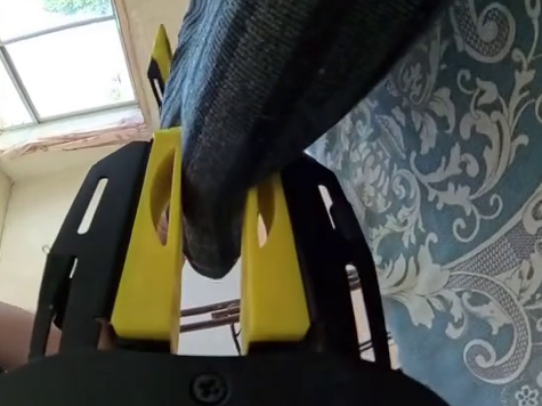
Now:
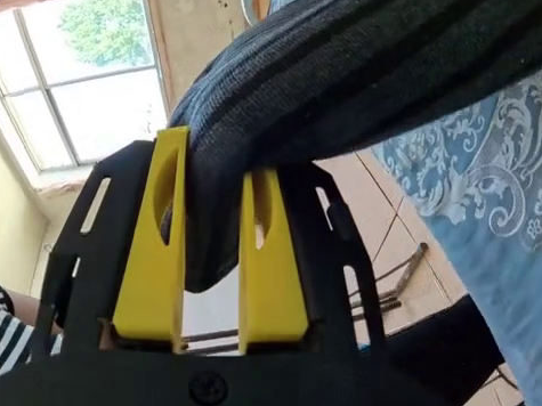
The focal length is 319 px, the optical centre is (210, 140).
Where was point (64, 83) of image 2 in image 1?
[19, 39]
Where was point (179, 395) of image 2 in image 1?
on the gripper
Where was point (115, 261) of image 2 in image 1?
on the gripper
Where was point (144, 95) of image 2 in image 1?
[103, 48]
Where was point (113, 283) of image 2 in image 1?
on the gripper
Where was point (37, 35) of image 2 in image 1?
out of view
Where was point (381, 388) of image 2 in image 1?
on the gripper
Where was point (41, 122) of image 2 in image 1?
out of view
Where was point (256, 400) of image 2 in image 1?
on the gripper
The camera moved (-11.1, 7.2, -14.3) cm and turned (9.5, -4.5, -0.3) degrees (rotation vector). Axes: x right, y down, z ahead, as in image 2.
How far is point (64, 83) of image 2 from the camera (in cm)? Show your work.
Match in image 1: (19, 39)
Lens distortion: too large to triangulate
Depth ≈ 305.0 cm
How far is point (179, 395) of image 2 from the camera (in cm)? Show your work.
Match in image 1: it moves with the camera, so can't triangulate
Depth ≈ 4.3 cm
